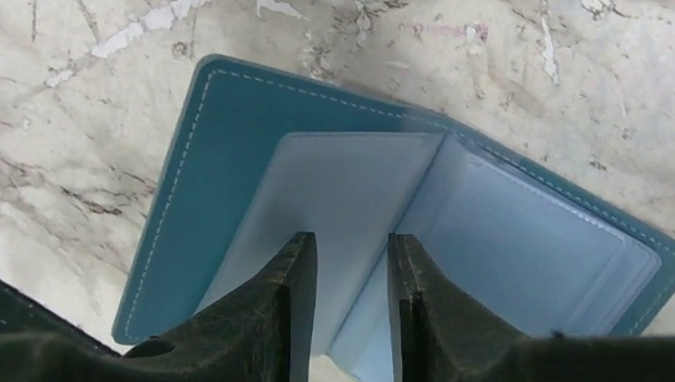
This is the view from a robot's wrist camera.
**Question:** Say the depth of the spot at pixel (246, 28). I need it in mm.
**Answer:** 182

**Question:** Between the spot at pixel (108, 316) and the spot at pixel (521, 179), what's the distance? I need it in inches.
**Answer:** 8

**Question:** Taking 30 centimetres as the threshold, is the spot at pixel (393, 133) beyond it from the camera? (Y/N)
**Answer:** N

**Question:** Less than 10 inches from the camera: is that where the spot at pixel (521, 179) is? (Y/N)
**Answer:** Y

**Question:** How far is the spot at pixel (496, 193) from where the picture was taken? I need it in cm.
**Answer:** 16

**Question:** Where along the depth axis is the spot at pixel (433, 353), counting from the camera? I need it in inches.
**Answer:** 3

